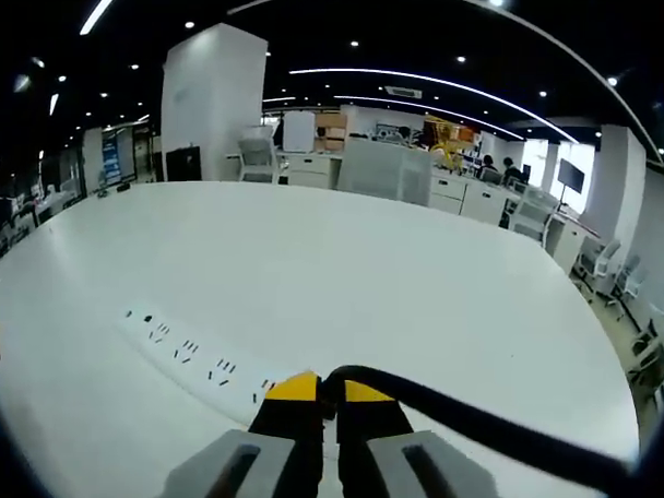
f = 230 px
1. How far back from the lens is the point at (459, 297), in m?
0.255m
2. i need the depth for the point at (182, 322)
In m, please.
0.186m
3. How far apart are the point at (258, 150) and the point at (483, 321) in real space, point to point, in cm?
230.9cm
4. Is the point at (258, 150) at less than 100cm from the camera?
nope
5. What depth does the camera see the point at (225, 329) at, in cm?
18.9cm
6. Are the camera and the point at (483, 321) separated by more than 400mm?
nope
